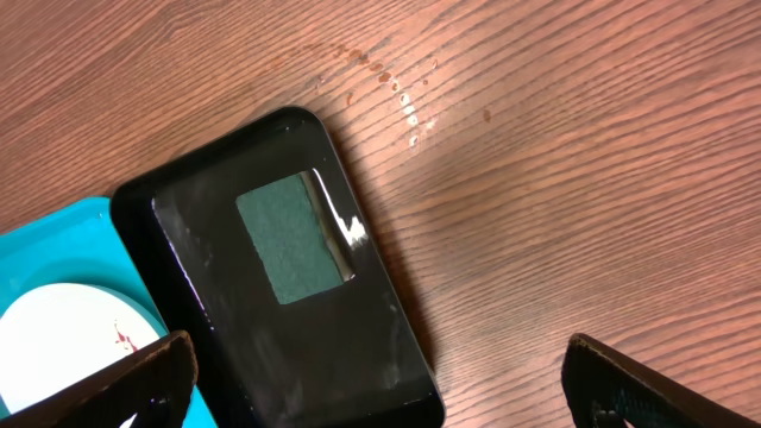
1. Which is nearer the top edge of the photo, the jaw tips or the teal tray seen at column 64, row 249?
the teal tray seen at column 64, row 249
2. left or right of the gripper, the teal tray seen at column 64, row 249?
left
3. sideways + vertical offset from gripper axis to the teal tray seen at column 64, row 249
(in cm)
left by 29.0, then down by 10.6
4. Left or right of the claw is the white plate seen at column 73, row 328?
left
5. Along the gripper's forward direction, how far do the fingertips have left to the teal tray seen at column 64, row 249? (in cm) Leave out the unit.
23.3
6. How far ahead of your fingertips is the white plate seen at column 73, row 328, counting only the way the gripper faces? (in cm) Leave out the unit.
21.1
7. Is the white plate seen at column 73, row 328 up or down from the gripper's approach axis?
down
